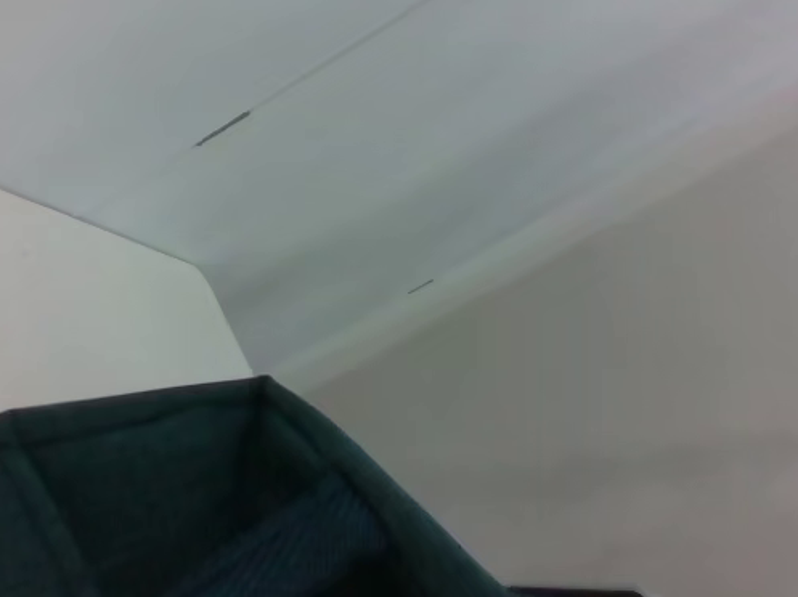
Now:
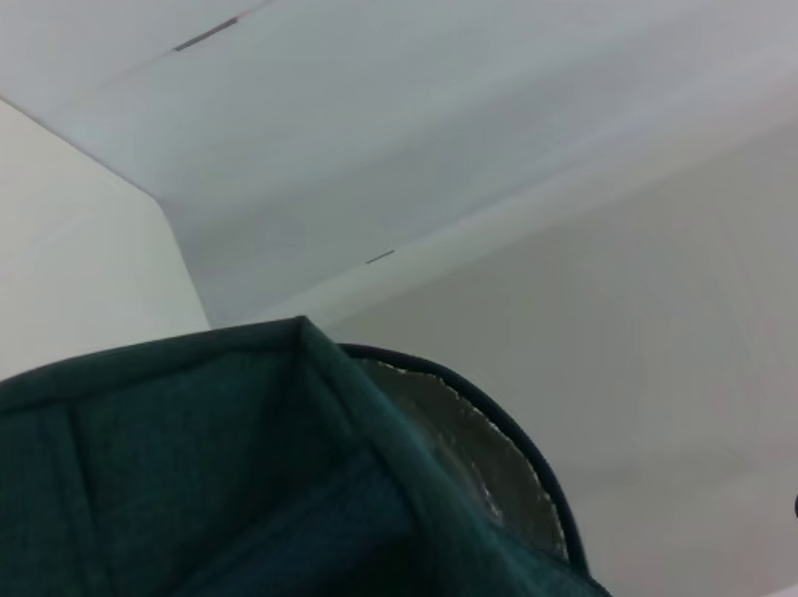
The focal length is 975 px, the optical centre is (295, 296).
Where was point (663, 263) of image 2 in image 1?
[702, 264]
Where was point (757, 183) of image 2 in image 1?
[788, 176]
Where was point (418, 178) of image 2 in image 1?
[443, 216]
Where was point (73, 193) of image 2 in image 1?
[117, 279]
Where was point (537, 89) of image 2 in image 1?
[544, 124]
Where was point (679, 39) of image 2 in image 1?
[678, 63]
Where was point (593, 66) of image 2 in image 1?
[596, 98]
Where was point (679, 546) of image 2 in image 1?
[747, 541]
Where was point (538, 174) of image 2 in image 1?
[562, 195]
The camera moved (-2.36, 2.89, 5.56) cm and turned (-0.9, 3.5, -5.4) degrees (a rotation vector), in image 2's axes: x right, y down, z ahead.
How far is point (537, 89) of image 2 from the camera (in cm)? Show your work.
In image 1: (544, 124)
Lens distortion: small
With the camera's turn undone = (544, 124) rotated by (0.9, -3.5, 5.4) degrees = (498, 132)
Shift in y = 132 - 89 = 43 px
Pixels from centre = 132 - 296 = -164 px
Depth = (focal length * move down - pixels from centre * move ahead) / shift = (975 * 2.89 - (-164) * 5.56) / 43 = (2817.75 - (-911.84)) / 43 = 3729.59 / 43 = 86.7 cm
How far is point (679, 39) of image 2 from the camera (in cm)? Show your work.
In image 1: (678, 63)
Lens distortion: small
With the camera's turn undone = (678, 63) rotated by (0.9, -3.5, 5.4) degrees = (632, 86)
Shift in x = 632 - 679 = -47 px
Pixels from centre = 632 - 295 = 337 px
Depth = (focal length * move right - pixels from centre * move ahead) / shift = (975 * (-2.36) - 337 * 5.56) / (-47) = (-2301 - 1873.72) / (-47) = -4174.72 / (-47) = 88.8 cm
